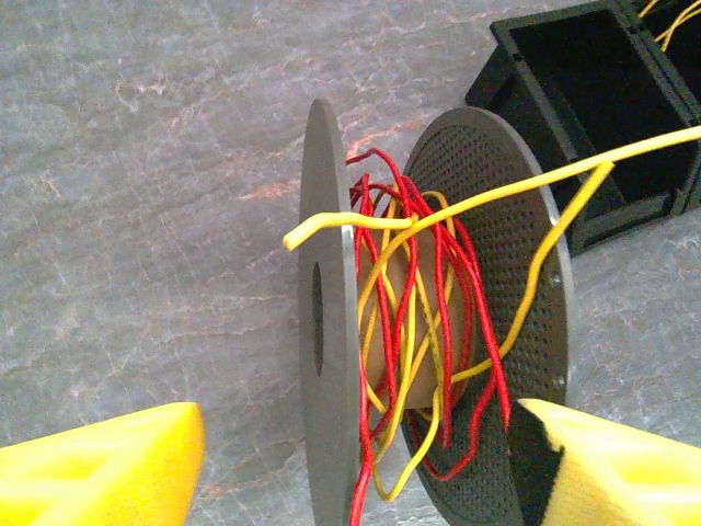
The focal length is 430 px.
Holding the gripper still, which way must the spool at <468, 153> be shifted, right or left as the camera sees it, to end up at the gripper?
Left
If someone accidentally deleted half the image and the spool at <468, 153> vanished, which half went, right or left?
Right
